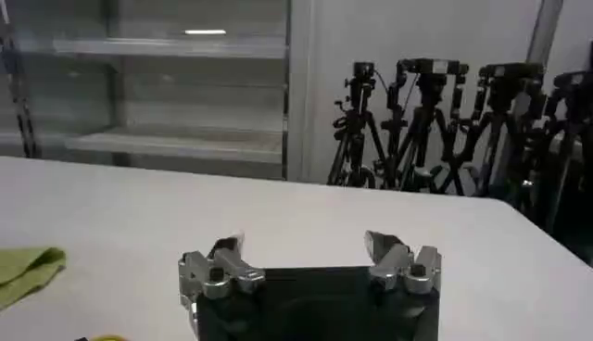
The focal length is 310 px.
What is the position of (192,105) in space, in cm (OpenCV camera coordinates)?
(-51.9, -34.2, 147.0)

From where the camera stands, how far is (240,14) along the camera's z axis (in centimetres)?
136.1

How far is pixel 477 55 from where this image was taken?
1445mm

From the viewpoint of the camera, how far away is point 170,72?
1.441m

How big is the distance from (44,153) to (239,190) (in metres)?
1.023

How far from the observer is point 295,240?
0.422 metres

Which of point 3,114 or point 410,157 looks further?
point 3,114

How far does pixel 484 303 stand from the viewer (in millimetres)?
314

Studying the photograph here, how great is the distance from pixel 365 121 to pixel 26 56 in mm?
1208

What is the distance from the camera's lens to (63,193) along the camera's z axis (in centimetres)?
54.8

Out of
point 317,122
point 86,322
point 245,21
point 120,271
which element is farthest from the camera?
point 317,122

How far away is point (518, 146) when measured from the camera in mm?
1051

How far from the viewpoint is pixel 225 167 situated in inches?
59.05

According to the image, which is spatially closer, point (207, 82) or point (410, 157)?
point (410, 157)

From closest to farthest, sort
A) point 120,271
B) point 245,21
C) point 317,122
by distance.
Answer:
1. point 120,271
2. point 245,21
3. point 317,122

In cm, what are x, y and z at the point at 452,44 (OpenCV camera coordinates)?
(72.2, -62.2, 144.2)

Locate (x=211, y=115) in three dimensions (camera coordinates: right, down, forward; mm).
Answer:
(-425, -293, 1472)

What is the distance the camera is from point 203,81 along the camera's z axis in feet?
4.695

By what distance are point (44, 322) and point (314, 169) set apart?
140.9cm

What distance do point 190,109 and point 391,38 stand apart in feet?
3.356

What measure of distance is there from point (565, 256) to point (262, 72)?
125.0 cm

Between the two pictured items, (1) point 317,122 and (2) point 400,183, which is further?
(1) point 317,122

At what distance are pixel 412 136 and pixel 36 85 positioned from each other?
1.409 meters
